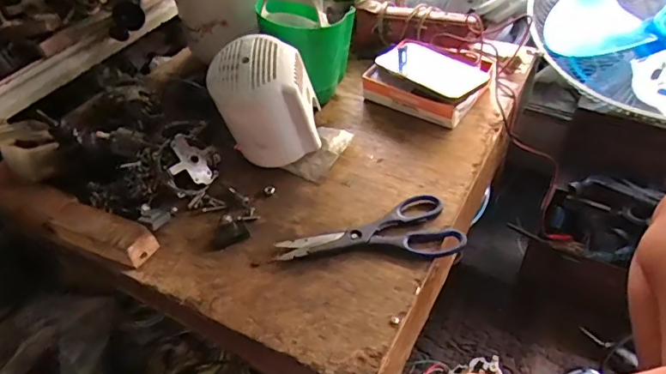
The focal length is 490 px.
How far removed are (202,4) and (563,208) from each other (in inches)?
27.72

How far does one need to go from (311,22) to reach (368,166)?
209 millimetres

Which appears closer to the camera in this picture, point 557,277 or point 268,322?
point 268,322

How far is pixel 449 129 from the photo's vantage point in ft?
2.288

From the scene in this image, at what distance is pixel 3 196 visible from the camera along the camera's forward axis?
25.66 inches

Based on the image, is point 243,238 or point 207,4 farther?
point 207,4

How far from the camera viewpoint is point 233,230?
577mm

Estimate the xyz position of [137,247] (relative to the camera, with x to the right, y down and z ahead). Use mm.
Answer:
(-223, 69, 565)

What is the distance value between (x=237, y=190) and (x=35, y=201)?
0.252 meters

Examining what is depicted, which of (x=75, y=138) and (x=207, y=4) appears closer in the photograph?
(x=75, y=138)

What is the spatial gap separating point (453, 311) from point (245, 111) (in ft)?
1.638

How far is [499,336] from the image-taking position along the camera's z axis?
805 millimetres

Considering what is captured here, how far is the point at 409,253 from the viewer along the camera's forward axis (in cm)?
54.9

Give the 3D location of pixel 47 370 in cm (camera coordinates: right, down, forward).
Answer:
(-43.5, 28.1, 75.4)

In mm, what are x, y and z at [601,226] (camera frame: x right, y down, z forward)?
(457, 67, 842)

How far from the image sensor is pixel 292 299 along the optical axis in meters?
0.523

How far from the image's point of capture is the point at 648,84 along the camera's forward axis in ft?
2.331

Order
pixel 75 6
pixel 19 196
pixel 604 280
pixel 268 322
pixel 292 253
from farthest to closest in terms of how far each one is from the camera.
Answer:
pixel 75 6 > pixel 604 280 > pixel 19 196 > pixel 292 253 > pixel 268 322

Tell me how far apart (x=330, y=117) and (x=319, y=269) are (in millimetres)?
281

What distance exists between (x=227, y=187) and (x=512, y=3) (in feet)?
2.150

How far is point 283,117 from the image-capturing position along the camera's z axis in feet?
1.983

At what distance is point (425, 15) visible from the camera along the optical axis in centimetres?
80.7

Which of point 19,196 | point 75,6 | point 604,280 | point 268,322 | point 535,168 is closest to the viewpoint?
point 268,322
